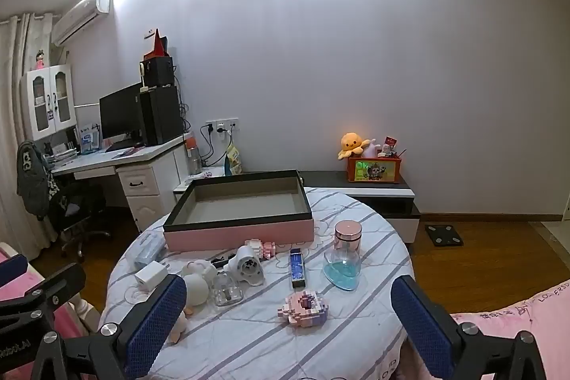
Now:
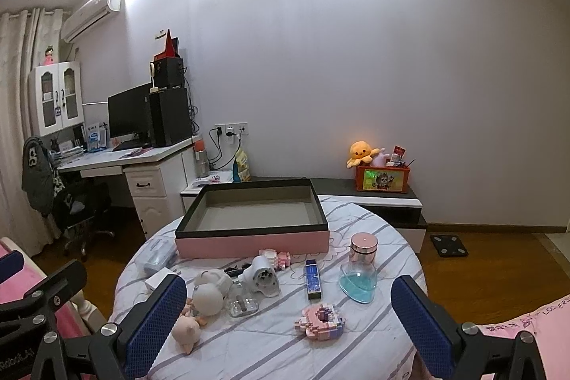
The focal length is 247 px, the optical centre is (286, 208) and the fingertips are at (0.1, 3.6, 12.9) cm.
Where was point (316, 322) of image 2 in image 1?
[299, 309]
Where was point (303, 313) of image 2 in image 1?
[286, 301]
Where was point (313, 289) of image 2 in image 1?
[297, 277]
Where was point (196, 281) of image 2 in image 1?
[183, 272]
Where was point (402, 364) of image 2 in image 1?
[387, 351]
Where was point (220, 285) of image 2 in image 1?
[205, 275]
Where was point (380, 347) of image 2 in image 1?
[364, 333]
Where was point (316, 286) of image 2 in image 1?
[300, 274]
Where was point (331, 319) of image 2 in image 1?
[314, 305]
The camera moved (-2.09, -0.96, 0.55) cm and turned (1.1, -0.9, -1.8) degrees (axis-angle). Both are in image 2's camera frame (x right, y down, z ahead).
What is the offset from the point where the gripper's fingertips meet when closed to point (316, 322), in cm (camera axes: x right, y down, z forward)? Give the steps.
In image 1: (299, 309)
Lens distortion: too large to triangulate
Depth ≈ 27.7 cm
Right of the camera ≈ 3.7 cm
Down from the camera ≈ 14.0 cm
Offset = (right, down, depth) - fingertips = (3.7, 14.0, 27.7) - (0.1, 3.6, 12.9) = (3.6, 10.4, 14.8) cm
Between the fingers? no
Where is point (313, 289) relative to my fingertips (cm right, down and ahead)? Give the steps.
In image 1: (297, 277)
Lens distortion: too large to triangulate
Depth ≈ 34.2 cm
Right of the camera ≈ 3.9 cm
Down from the camera ≈ 11.8 cm
Offset = (right, down, depth) - fingertips = (3.9, 11.8, 34.2) - (0.1, 3.6, 12.9) = (3.8, 8.2, 21.3) cm
Between the fingers? no
